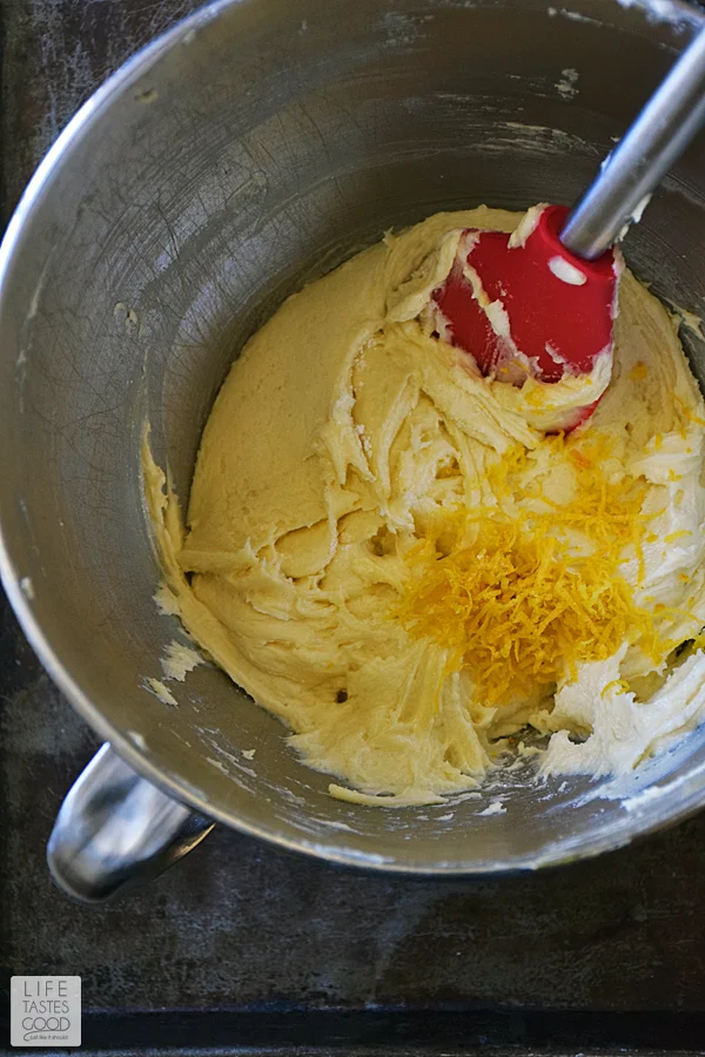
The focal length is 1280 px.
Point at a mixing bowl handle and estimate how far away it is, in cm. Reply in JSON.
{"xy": [118, 830], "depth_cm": 32.2}
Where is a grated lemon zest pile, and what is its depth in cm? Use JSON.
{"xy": [532, 580], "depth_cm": 36.3}
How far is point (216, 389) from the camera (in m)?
0.392
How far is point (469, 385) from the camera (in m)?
0.379
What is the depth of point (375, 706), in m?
0.370
